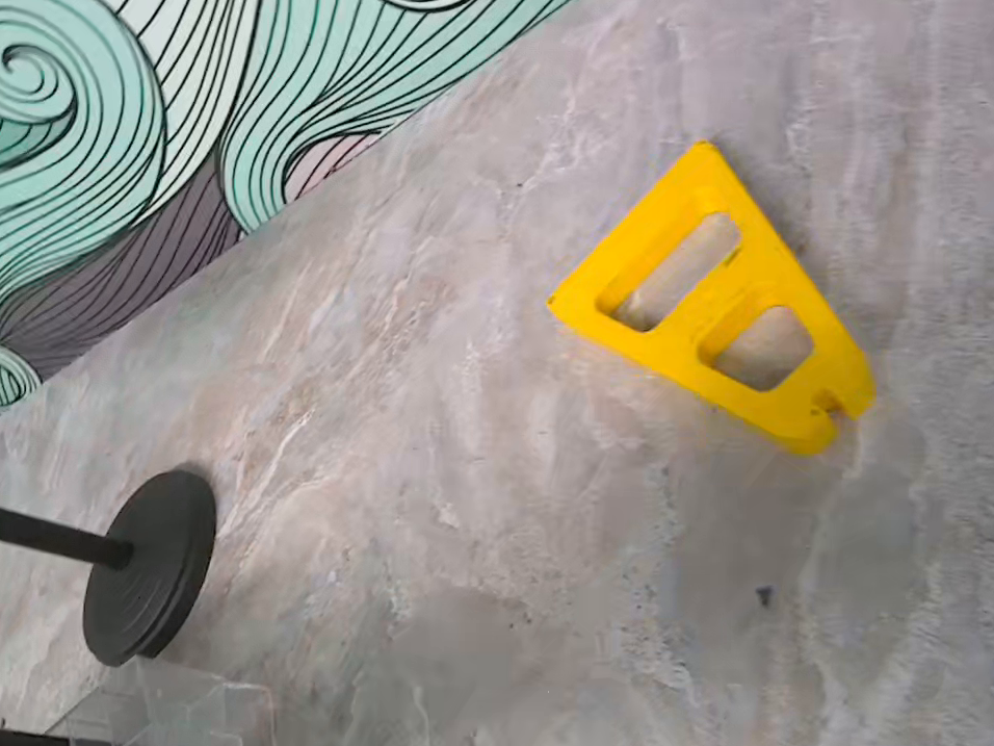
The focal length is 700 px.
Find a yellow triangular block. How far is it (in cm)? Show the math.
Location: (759, 282)
Edge pixels: (623, 220), (831, 418)
Size in the image = sqrt((831 - 623)^2 + (418 - 220)^2) = 287 px
Real size ≈ 10.2 cm
Distance from the camera = focal length * real size / size in the image = 700 * 10.2 / 287 = 24.9 cm
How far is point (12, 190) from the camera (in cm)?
54.7
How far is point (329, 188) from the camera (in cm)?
44.3
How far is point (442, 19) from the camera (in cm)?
42.3
